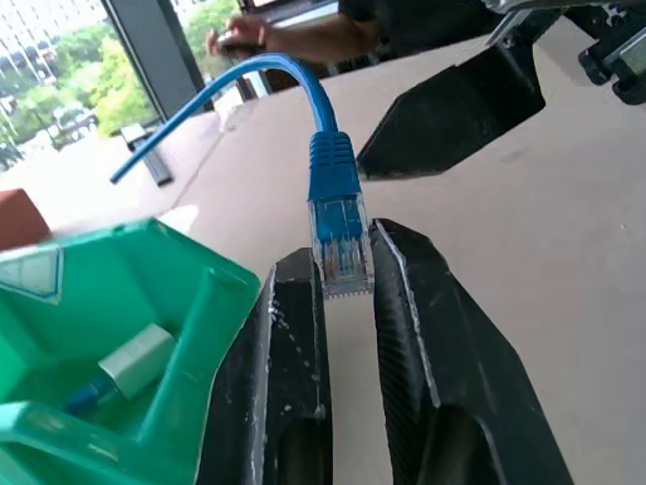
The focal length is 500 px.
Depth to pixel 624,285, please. Approximately 21.7 centimetres.
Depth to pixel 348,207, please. Approximately 10.2 centimetres.
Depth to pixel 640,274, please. Approximately 21.9 centimetres.
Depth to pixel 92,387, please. Approximately 25.1 centimetres.
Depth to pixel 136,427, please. Approximately 24.2 centimetres.
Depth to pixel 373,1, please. Approximately 80.3 centimetres.
